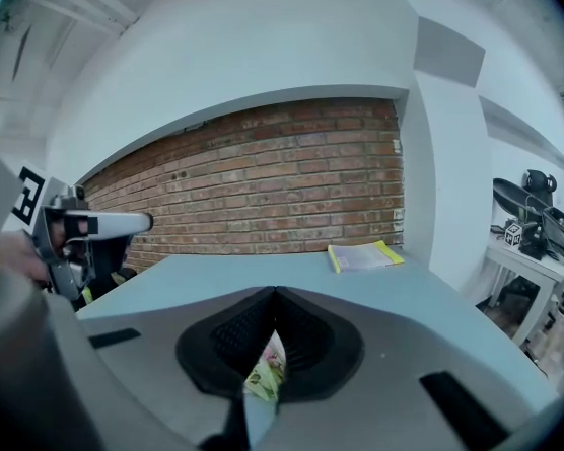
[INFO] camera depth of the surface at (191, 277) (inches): 21.7
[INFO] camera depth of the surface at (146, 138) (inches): 21.9
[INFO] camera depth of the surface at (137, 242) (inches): 33.5
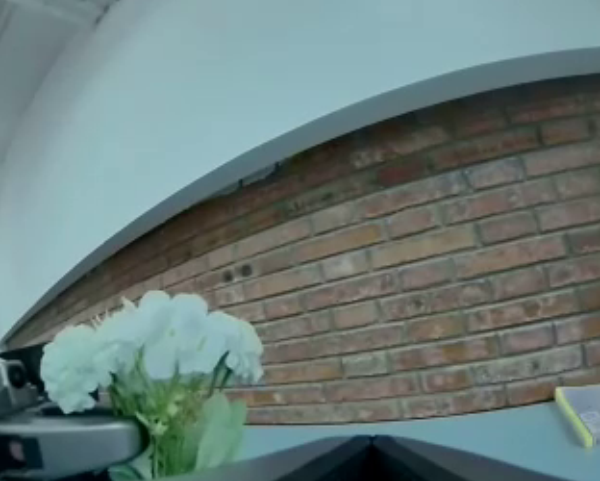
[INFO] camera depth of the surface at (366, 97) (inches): 20.8
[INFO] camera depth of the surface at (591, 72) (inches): 14.7
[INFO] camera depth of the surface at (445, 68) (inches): 17.9
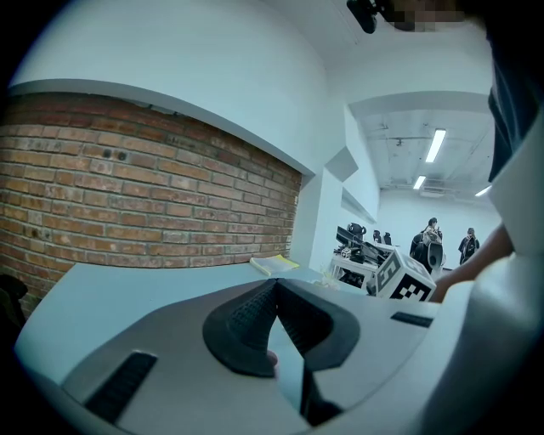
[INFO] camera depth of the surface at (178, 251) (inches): 19.2
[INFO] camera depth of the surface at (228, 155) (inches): 23.6
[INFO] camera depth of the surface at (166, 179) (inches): 16.9
